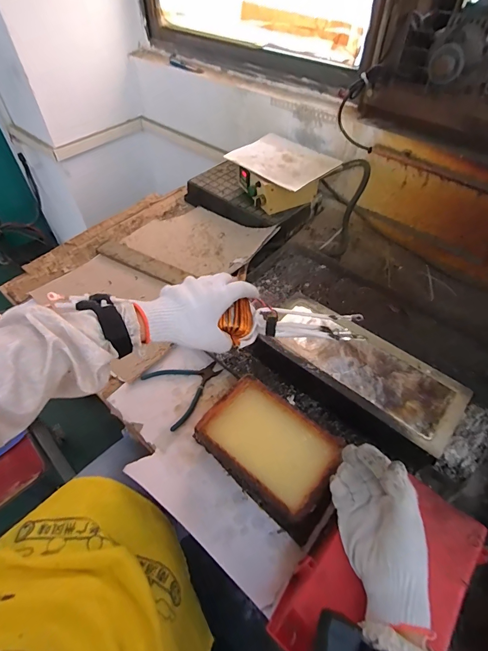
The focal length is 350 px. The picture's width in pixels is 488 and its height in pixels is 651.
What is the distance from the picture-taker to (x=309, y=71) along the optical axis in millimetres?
973

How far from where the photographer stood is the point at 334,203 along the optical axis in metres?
1.053

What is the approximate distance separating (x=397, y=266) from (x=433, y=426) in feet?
1.626

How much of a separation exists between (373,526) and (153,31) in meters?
1.655

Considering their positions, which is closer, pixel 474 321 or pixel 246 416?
pixel 246 416

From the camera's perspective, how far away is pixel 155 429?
1.989 ft

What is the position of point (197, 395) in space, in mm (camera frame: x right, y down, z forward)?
(-87, 131, 646)

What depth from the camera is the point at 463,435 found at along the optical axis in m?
0.504

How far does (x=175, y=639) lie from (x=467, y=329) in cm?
76.6

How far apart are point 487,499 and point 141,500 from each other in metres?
0.547

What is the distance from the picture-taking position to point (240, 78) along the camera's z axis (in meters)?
1.118

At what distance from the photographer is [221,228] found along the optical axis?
1002 mm

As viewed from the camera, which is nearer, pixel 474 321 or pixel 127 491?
pixel 127 491

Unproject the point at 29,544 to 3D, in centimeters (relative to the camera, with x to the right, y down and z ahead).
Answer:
(-30.6, 31.3, 49.5)

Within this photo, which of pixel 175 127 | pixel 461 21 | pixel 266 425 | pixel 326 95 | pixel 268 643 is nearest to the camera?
pixel 266 425

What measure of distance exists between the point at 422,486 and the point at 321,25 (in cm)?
107.1

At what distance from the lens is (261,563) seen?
0.474 meters

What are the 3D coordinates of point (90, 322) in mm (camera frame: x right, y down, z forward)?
(-162, -3, 365)

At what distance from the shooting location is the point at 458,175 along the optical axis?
0.781m

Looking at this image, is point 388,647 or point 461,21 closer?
point 388,647

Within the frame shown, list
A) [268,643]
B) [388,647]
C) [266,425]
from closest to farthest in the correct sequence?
[388,647] < [266,425] < [268,643]

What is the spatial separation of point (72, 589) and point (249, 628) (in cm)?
93.4

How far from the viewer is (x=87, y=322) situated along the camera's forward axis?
0.363 metres
